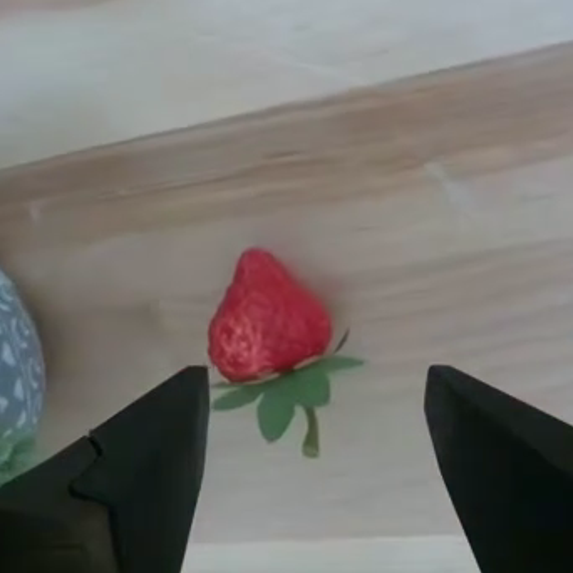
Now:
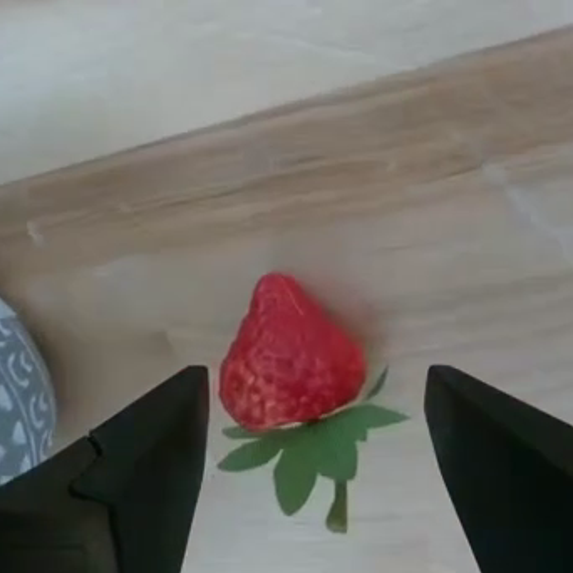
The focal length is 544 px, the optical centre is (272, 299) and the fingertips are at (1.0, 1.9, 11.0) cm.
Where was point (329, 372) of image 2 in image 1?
[303, 327]
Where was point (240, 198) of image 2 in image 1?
[224, 185]
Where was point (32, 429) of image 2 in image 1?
[29, 389]
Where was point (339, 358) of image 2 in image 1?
[311, 316]
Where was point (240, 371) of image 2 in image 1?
[229, 323]
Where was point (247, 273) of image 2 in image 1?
[229, 249]
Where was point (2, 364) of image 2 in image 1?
[6, 324]
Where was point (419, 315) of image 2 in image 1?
[376, 285]
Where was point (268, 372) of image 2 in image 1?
[254, 324]
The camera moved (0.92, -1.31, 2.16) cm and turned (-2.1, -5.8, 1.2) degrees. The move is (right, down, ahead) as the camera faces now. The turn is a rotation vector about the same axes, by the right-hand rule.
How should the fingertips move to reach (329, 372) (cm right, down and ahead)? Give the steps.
In image 1: (303, 327)
Lens distortion: small
Corrected for the turn = (303, 327) rotated by (2.1, 5.8, -1.2) degrees = (359, 306)
Disparity in y = 306 - 372 = -66 px
Pixels from centre = 306 - 299 = 7 px
Depth = (focal length * move down - pixels from centre * move ahead) / disparity = (544 * (-1.31) - 7 * 2.16) / (-66) = (-712.64 - 15.12) / (-66) = -727.76 / (-66) = 11.0 cm
Right of the camera = (x - centre x) * depth / focal length = (329 - 272) * 11.0 / 544 = 1.2 cm
Down from the camera = (y - centre y) * depth / focal length = (372 - 299) * 11.0 / 544 = 1.5 cm
From the fingertips = (right, down, depth) - fingertips = (1.2, 1.5, 11.0) - (1.0, 1.9, 11.0) = (0.2, -0.4, 0.0) cm
Would the fingertips close on that exact spot? yes
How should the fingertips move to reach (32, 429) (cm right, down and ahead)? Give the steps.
In image 1: (29, 389)
Lens distortion: small
Corrected for the turn = (29, 389) rotated by (2.1, 5.8, -1.2) degrees = (95, 370)
Disparity in x = 95 - 32 = 63 px
Pixels from centre = 95 - 272 = -177 px
Depth = (focal length * move right - pixels from centre * move ahead) / disparity = (544 * 0.92 - (-177) * 2.16) / 63 = (500.48 - (-382.32)) / 63 = 882.8 / 63 = 14.0 cm
Right of the camera = (x - centre x) * depth / focal length = (32 - 272) * 14.0 / 544 = -6.2 cm
Down from the camera = (y - centre y) * depth / focal length = (429 - 299) * 14.0 / 544 = 3.3 cm
From the fingertips = (right, down, depth) - fingertips = (-6.2, 3.3, 14.0) - (1.0, 1.9, 11.0) = (-7.2, 1.4, 3.0) cm
Would the fingertips close on that exact spot? no
